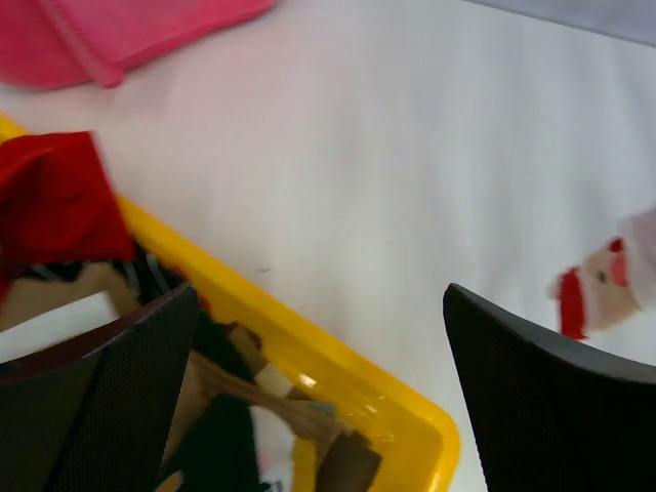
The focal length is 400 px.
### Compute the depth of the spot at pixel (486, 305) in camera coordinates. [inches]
4.8 in

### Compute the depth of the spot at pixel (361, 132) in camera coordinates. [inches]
14.4 in

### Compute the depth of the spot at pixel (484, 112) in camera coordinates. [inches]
16.0 in

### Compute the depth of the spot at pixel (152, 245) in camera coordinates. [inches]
8.9 in

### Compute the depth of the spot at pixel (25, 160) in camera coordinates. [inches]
6.3 in

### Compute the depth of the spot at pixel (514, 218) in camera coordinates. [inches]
14.1 in

